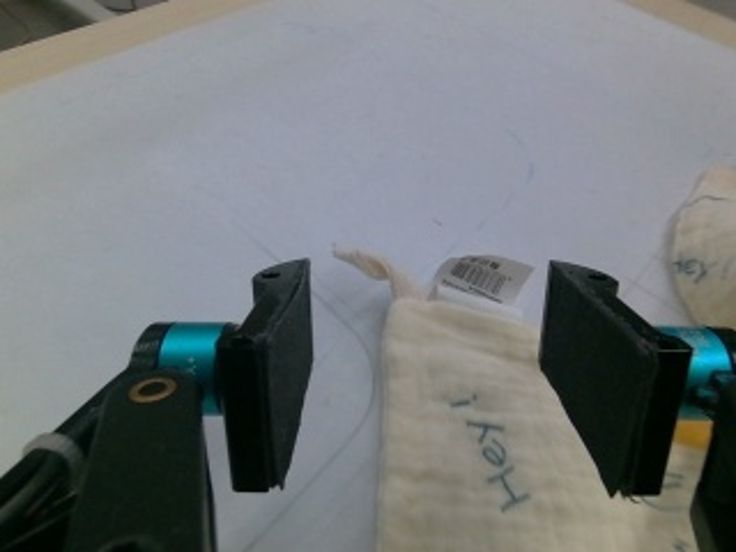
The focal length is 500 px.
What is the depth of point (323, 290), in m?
0.18
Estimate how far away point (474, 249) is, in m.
0.20
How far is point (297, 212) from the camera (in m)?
0.20
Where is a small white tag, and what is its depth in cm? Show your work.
Position in the image: (488, 277)
Opposite edges: (444, 263), (521, 286)
Span in pixels = √((521 − 444)² + (286 − 263)²) = 80 px
True span ≈ 2.9 cm
Distance from the camera = focal length × true span ÷ span in pixels = 500 × 2.9 ÷ 80 = 18.1 cm
